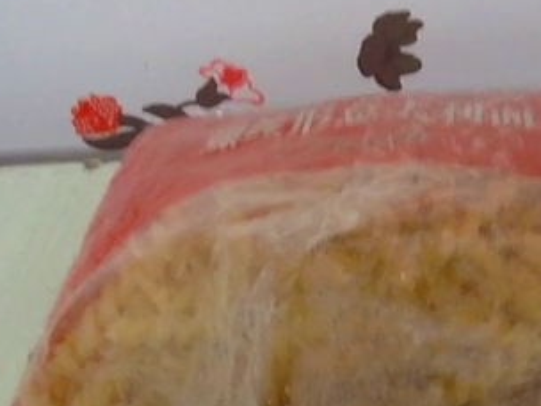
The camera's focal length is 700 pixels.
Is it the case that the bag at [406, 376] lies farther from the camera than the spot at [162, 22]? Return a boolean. False
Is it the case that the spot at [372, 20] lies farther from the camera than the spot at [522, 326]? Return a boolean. True
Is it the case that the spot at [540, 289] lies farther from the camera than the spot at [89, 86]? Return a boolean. False
